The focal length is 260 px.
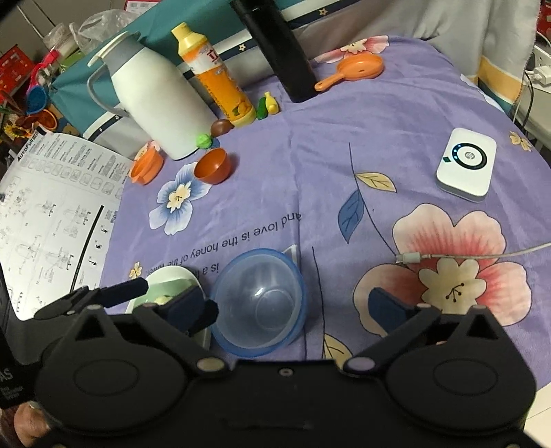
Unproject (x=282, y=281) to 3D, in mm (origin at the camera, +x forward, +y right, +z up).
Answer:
(256, -2, -55)

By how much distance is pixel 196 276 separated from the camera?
0.33 meters

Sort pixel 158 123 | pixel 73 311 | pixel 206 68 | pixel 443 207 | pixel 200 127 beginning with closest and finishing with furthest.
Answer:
pixel 73 311 < pixel 443 207 < pixel 206 68 < pixel 158 123 < pixel 200 127

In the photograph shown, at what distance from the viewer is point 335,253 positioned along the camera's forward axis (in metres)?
0.26

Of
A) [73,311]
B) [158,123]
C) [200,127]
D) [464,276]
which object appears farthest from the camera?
[200,127]

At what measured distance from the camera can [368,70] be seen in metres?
0.37

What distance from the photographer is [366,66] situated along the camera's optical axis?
41.2cm

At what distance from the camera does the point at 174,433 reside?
32 millimetres

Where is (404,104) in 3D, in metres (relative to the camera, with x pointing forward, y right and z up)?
(0.320, 0.179, 0.183)

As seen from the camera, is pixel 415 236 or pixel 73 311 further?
pixel 415 236

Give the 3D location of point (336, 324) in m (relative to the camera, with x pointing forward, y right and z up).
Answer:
(0.222, 0.048, -0.090)

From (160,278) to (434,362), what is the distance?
1.198ft

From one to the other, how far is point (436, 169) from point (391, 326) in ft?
0.73

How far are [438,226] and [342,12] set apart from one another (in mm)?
418

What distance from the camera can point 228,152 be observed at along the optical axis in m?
0.45

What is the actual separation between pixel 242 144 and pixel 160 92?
0.20 metres

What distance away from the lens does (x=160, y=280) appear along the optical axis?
33.7 cm

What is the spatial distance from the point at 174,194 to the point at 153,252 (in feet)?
0.41

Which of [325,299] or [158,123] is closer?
[325,299]

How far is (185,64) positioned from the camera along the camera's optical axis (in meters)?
0.48

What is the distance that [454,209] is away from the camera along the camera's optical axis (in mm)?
218

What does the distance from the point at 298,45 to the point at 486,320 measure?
45.5 centimetres
